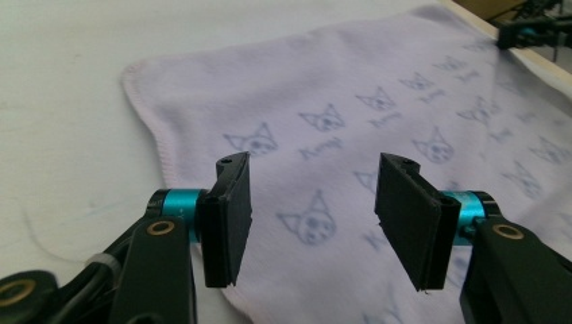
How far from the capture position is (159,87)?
184mm

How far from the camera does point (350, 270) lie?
13.7 centimetres

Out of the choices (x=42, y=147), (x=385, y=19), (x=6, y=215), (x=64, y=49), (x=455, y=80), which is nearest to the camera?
(x=6, y=215)

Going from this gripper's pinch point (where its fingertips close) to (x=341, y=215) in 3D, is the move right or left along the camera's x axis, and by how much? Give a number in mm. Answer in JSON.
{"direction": "right", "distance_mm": 19}

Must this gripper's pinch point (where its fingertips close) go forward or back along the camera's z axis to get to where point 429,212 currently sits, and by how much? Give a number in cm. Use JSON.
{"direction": "back", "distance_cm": 4.3}

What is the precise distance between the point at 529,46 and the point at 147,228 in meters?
0.400

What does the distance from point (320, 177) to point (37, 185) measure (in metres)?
0.135

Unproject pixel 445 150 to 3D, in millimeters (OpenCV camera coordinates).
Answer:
(110, -8, 201)

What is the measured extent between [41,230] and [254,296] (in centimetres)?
9.2

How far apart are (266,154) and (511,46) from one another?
32.0 centimetres

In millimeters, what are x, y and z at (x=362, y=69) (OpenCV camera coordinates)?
(63, -76, 241)

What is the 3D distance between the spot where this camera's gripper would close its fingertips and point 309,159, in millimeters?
56

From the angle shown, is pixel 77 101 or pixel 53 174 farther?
pixel 77 101

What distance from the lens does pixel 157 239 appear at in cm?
6.4

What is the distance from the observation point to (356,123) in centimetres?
19.7

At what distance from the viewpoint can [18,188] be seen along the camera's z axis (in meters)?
0.127

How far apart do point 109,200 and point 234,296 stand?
71 mm

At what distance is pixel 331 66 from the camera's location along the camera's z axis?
0.758ft

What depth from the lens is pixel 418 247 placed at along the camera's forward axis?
74 mm

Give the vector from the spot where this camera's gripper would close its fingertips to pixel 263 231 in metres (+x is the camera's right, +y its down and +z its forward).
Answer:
(-0.020, 0.026, 0.026)

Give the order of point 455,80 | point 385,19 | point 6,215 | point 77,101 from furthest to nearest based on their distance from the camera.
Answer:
point 385,19 → point 455,80 → point 77,101 → point 6,215

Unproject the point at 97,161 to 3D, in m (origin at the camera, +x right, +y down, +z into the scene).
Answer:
(-0.093, 0.000, 0.143)

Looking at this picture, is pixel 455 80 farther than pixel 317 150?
Yes

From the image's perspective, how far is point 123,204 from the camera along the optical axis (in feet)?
0.437

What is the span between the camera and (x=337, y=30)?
27.1cm

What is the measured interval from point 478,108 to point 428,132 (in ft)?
0.238

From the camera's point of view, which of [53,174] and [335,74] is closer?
[53,174]
